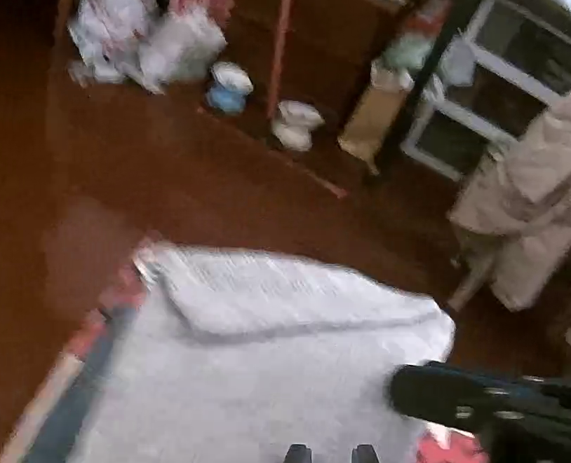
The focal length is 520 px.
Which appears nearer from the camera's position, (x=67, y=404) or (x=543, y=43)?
(x=67, y=404)

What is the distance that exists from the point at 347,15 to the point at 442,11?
0.301 metres

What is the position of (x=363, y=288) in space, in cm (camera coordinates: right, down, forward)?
(3.6, 2.6, 24.0)

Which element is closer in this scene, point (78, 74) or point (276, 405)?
point (276, 405)

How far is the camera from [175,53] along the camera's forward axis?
1.639 m

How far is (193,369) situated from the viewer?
7.19 inches

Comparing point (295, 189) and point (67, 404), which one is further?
point (295, 189)

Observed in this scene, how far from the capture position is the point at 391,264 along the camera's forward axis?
132.6cm

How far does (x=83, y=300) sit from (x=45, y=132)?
62.1 cm

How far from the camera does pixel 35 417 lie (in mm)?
241

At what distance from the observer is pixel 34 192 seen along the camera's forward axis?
3.817 feet

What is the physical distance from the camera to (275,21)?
152.7 centimetres

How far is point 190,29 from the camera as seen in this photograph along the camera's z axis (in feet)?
5.260

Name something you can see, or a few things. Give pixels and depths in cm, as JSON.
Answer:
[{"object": "grey garment", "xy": [267, 381], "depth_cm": 18.6}, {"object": "blue denim strip", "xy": [57, 443], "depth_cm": 21.7}]

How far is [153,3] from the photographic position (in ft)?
5.994

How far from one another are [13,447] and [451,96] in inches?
65.82

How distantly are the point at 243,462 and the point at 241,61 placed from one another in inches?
64.56

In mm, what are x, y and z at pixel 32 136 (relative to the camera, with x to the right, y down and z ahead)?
(-702, -293, 1321)
